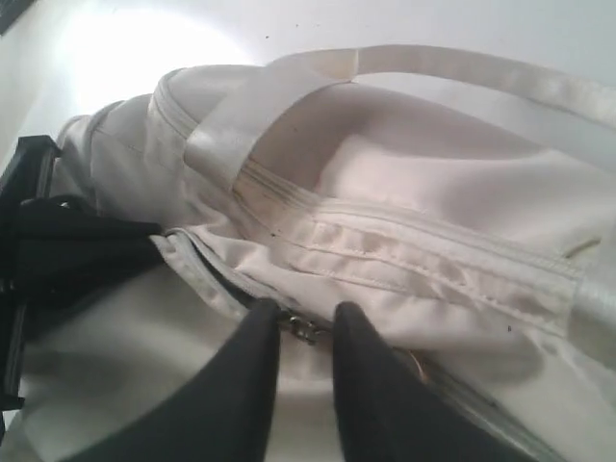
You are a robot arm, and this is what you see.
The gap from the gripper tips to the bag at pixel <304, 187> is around 150 mm.
